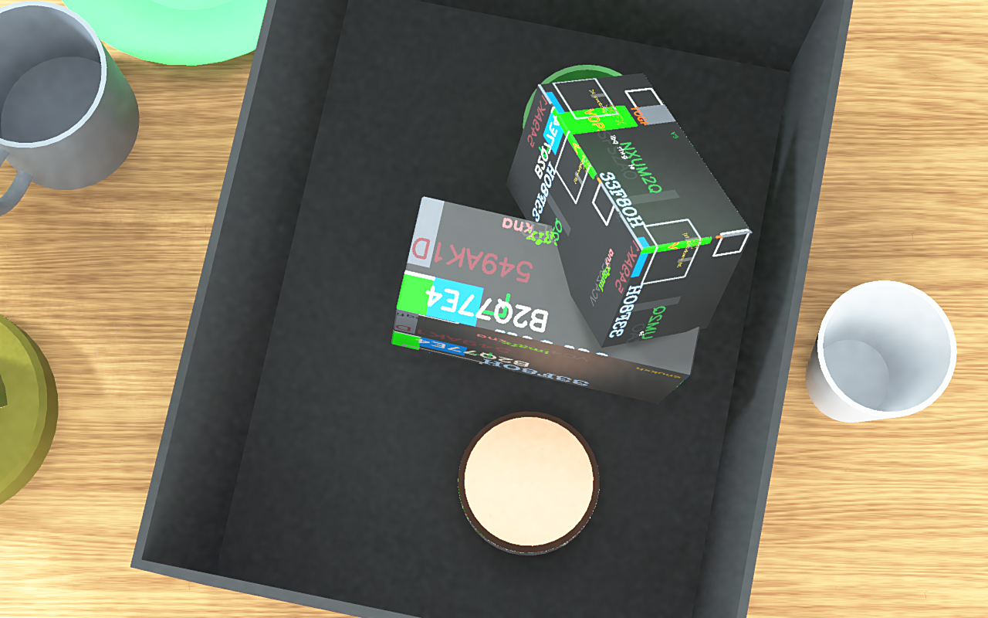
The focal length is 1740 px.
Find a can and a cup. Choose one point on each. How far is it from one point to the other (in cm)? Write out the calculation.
Can: at (528, 483), depth ≈ 104.2 cm
Cup: at (881, 354), depth ≈ 108.9 cm
Gap in the image plane ≈ 23.4 cm
Depth gap = 108.9 - 104.2 = 4.7 cm
Total distance = √(gap in the image plane² + depth gap²) = √(23.4² + 4.7²) = 23.9 cm
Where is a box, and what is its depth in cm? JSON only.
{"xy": [518, 307], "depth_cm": 93.7}
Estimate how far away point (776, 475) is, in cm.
108.0
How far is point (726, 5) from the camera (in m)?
1.042
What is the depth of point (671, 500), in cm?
107.4
